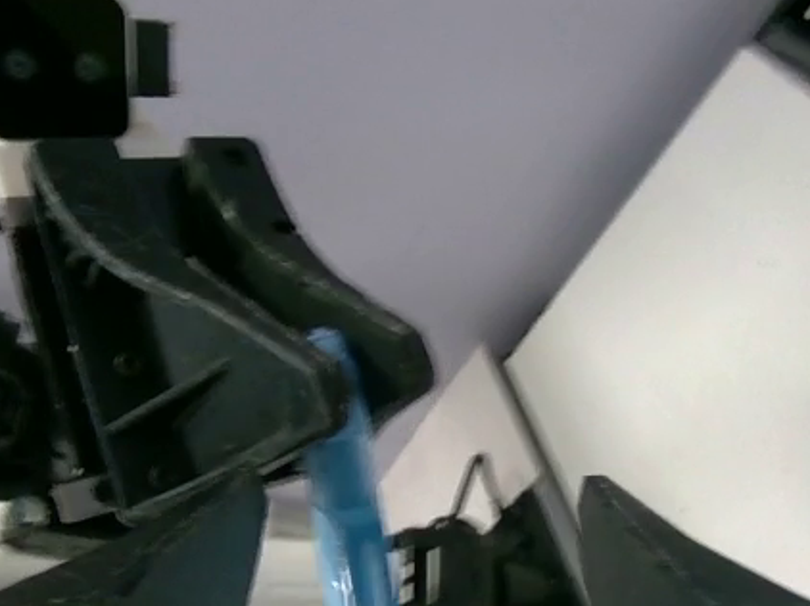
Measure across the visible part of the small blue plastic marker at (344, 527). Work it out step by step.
Physical span: about 1.4 cm
Edge pixels: (315, 531), (383, 523)
Apparent span = sqrt((383 - 315)^2 + (531 - 523)^2) = 68 px
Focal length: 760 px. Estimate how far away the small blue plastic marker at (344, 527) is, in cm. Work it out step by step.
Depth = focal length * physical span / apparent span = 760 * 1.4 / 68 = 15.6 cm
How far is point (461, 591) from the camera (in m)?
0.529
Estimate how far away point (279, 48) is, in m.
0.572
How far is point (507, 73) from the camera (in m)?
0.625
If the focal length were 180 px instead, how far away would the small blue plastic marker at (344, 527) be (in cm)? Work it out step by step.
Depth = focal length * physical span / apparent span = 180 * 1.4 / 68 = 3.7 cm
